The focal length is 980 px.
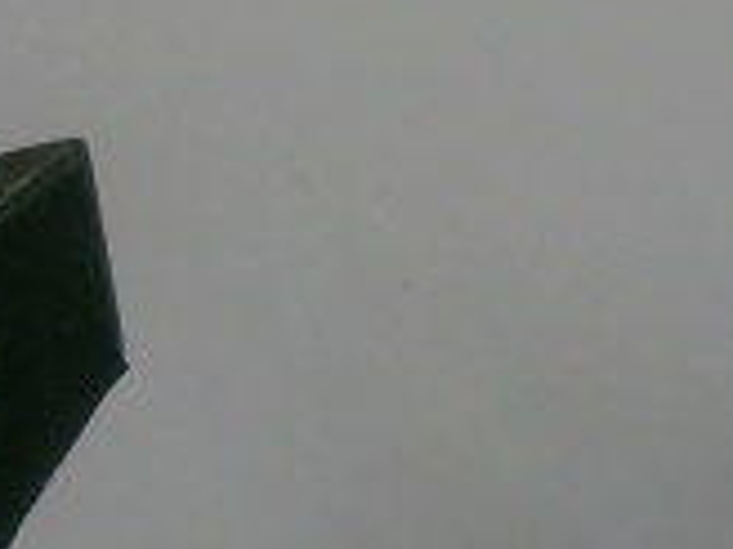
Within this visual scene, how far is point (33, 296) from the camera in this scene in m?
0.082

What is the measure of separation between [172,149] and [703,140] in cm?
13.1

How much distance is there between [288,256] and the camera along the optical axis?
21.4cm

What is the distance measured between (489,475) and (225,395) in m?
0.052

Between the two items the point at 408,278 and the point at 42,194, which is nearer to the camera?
the point at 42,194

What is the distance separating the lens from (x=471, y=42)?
0.890 feet

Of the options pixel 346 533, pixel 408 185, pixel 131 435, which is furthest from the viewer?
pixel 408 185

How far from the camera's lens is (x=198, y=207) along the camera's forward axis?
22.9 centimetres

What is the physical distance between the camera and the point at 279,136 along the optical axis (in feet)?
0.809

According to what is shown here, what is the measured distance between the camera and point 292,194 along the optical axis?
22.9 centimetres

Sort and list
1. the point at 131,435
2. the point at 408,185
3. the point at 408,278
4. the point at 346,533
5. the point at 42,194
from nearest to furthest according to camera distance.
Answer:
the point at 42,194
the point at 346,533
the point at 131,435
the point at 408,278
the point at 408,185

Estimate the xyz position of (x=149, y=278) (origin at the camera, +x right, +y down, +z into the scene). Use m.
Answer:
(-0.044, 0.000, 0.213)

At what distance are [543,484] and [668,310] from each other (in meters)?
0.048

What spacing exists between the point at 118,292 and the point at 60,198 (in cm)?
12.8

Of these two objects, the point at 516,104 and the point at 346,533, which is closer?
the point at 346,533

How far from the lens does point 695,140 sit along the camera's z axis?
228mm

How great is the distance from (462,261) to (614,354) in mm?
40

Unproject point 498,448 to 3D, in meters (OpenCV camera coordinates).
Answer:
(0.023, 0.030, 0.170)

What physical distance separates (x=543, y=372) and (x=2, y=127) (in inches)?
6.22

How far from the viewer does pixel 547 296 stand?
0.642 ft

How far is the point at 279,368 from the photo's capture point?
191 millimetres

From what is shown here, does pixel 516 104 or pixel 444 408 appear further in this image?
pixel 516 104

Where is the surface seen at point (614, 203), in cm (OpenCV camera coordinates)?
(5.6, -1.6, 21.4)
